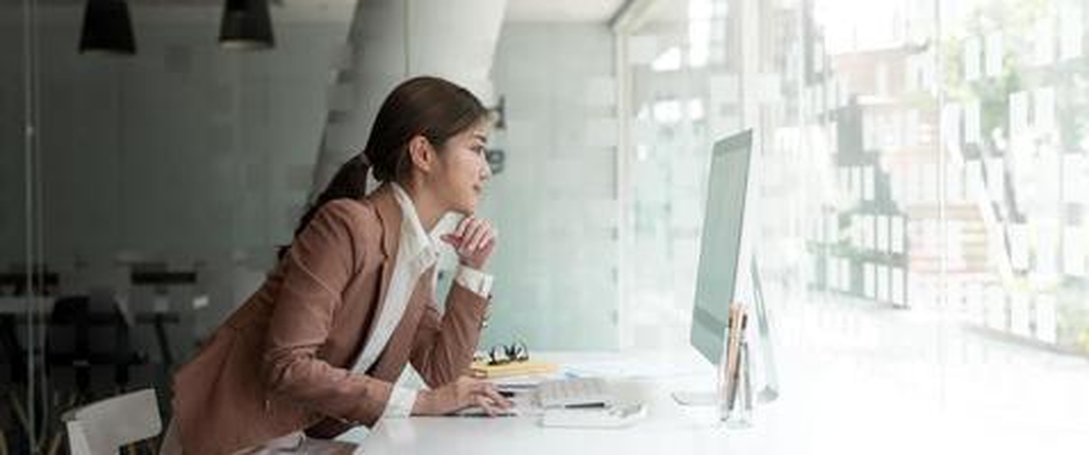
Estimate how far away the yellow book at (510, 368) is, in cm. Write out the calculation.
Opposite edges: (475, 371), (558, 366)
Actual span ≈ 18.3 cm
Span in pixels = √((558 − 475)² + (371 − 366)²) = 83 px
Focal length ≈ 1250 px
Distance from the camera = focal length × actual span ÷ span in pixels = 1250 × 18.3 ÷ 83 = 275.6 cm
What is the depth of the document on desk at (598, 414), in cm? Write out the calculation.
Opposite edges: (537, 420), (646, 413)
Actual span ≈ 17.1 cm
Span in pixels = √((646 − 537)² + (420 − 413)²) = 109 px
Distance from the camera = focal length × actual span ÷ span in pixels = 1250 × 17.1 ÷ 109 = 196.1 cm
